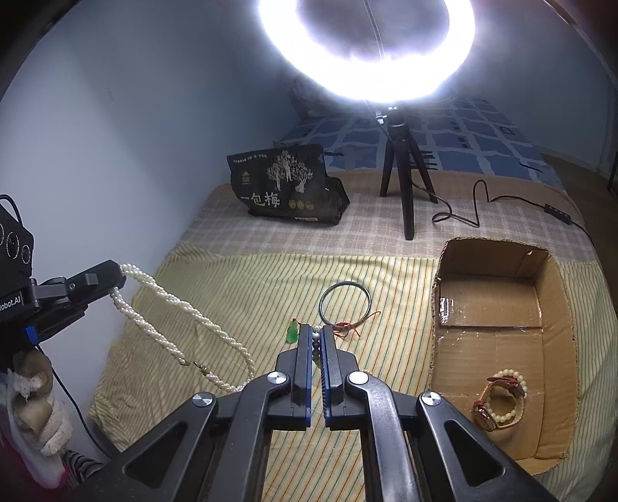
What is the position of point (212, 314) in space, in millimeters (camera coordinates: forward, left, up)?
(371, 165, -77)

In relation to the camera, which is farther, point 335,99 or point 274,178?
point 335,99

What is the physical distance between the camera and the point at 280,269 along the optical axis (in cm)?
38.7

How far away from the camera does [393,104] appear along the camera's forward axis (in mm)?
260

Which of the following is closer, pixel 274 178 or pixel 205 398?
pixel 205 398

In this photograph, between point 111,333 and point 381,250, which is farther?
point 111,333

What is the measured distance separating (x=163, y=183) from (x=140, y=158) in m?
0.101

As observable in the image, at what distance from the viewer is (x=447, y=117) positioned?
684 mm

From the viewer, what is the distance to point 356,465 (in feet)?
0.599

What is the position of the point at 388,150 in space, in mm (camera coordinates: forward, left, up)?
(338, -126, 192)

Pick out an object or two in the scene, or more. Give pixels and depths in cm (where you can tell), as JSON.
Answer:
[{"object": "green pendant", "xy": [292, 333]}, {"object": "ring light", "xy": [367, 46]}, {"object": "long twisted pearl necklace", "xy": [182, 317]}, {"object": "open cardboard box", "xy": [498, 309], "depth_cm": 22.7}, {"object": "bead bracelet", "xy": [510, 377]}, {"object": "dark bangle", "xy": [345, 303]}]

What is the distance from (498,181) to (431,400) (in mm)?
540

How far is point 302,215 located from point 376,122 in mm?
623

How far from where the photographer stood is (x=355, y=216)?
1.389ft

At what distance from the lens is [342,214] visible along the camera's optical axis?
43.7 cm

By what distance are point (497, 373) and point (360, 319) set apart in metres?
0.188

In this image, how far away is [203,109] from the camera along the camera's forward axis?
54.6cm

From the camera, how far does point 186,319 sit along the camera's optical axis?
0.377 metres
